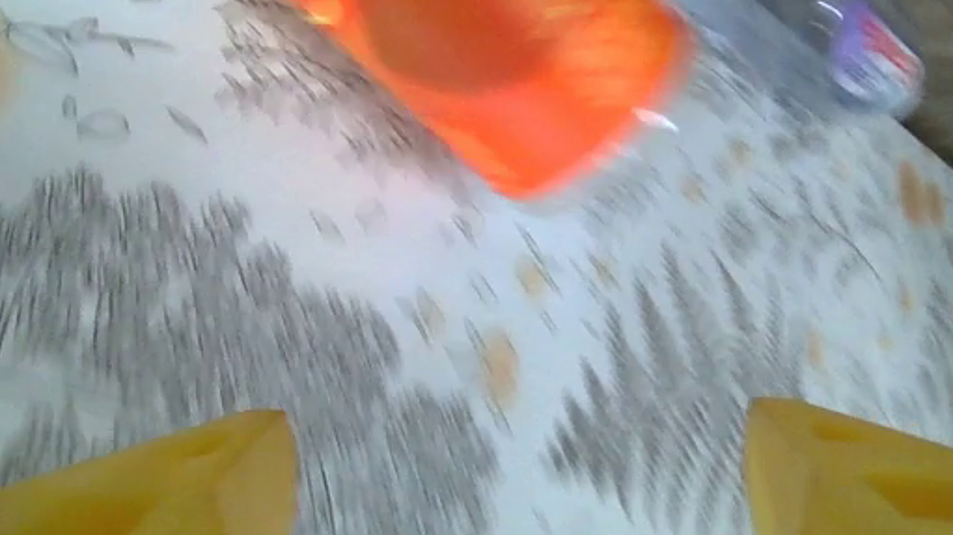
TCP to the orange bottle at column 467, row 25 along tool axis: 64mm
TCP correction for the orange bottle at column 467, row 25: 8mm to the left, then 38mm up
